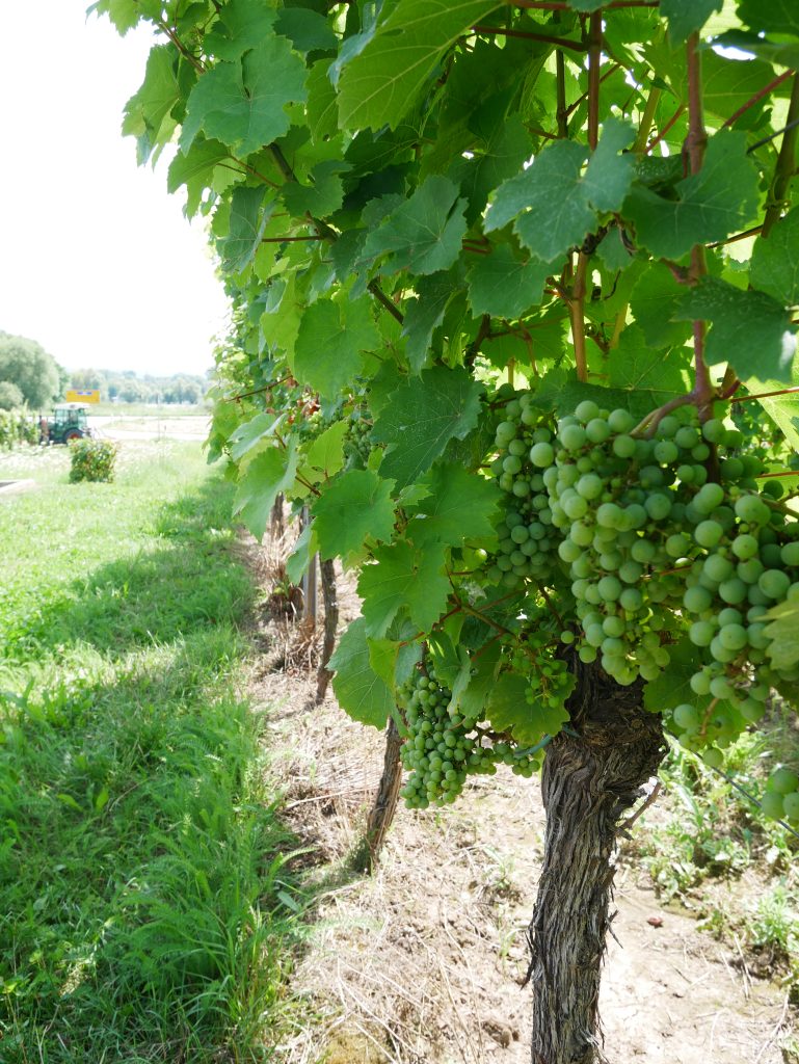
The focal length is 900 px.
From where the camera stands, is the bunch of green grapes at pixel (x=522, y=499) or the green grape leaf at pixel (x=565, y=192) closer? The green grape leaf.
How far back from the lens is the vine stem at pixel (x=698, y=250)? 23.7 inches.
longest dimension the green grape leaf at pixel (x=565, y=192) 4.3 inches.
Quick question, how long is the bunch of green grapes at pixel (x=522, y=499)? 6.2 inches.
